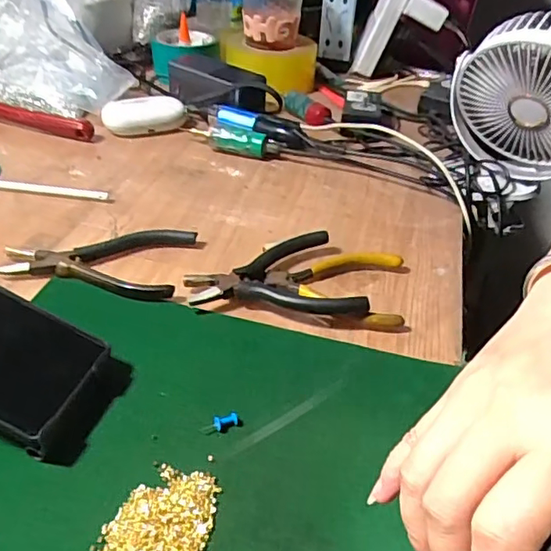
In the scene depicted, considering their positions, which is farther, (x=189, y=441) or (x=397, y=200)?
(x=397, y=200)

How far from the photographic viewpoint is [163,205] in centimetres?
50.4

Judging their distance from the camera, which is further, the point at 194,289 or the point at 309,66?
the point at 309,66

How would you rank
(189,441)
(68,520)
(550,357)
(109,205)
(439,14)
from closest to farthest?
1. (550,357)
2. (68,520)
3. (189,441)
4. (109,205)
5. (439,14)

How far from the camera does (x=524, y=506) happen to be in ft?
0.532

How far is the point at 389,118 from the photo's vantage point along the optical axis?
0.705 m

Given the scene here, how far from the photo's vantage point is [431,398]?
33.7 cm

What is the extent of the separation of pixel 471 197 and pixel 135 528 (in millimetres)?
434

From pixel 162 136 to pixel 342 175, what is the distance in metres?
0.207

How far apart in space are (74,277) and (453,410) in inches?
12.28

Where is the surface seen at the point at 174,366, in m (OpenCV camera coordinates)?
(-0.066, 0.059, 0.356)

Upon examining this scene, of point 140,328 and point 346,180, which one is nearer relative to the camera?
point 140,328

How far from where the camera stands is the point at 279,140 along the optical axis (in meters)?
0.587

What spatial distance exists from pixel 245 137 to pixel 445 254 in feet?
0.794

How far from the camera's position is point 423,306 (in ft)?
1.358

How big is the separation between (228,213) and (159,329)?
0.155 meters

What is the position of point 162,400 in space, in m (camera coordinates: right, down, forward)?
(-0.069, 0.077, 0.333)

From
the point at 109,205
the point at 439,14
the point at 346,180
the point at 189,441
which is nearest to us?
the point at 189,441

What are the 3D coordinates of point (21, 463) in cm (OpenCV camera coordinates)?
(-13.8, 10.2, 29.5)

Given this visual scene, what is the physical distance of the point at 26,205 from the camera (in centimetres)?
49.0

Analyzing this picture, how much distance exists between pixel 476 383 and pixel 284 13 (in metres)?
0.622

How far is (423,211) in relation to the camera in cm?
53.0

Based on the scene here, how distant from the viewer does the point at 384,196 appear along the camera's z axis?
1.786ft
